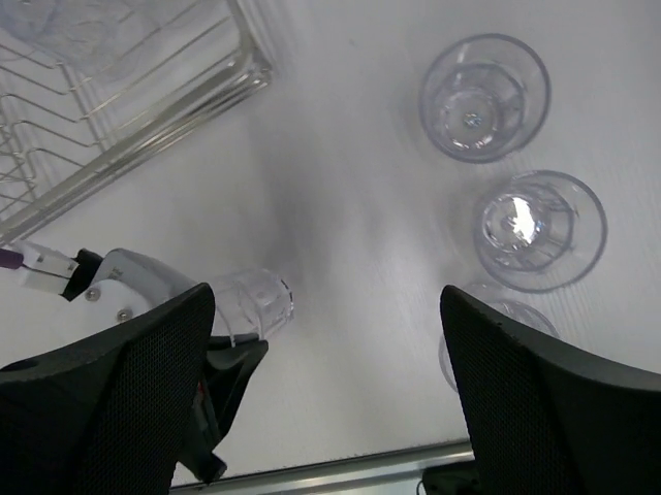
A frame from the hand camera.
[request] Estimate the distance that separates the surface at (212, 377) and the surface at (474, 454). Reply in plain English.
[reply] Between the surface at (212, 377) and the surface at (474, 454), the distance is 16cm.
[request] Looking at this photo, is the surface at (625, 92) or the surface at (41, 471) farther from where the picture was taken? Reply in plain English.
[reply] Ranking the surface at (625, 92) and the surface at (41, 471) by depth, the farther comes out as the surface at (625, 92).
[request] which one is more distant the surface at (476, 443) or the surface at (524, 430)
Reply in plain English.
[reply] Of the surface at (476, 443) and the surface at (524, 430), the more distant from the viewpoint is the surface at (476, 443).
